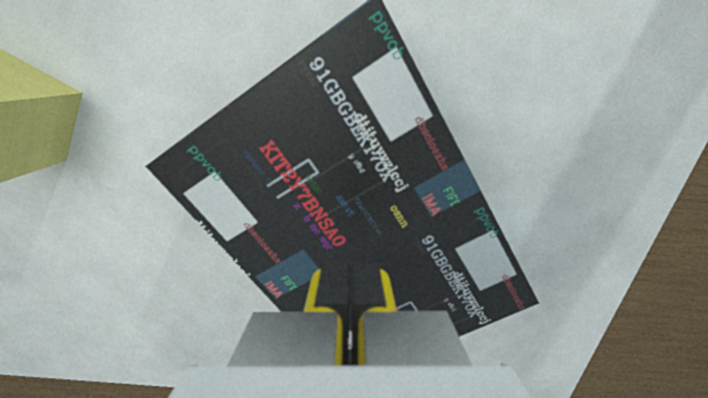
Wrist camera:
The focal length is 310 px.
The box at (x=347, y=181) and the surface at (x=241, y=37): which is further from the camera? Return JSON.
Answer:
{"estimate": "surface at (x=241, y=37)"}
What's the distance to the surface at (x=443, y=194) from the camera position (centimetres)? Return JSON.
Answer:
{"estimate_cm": 13.6}
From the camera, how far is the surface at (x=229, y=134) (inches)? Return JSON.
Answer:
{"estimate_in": 5.0}
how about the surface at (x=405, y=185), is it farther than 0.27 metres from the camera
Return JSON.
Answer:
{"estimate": false}
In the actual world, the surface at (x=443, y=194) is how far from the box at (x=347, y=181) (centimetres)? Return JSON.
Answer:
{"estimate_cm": 4.2}
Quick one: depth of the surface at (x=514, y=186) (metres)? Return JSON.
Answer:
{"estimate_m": 0.220}
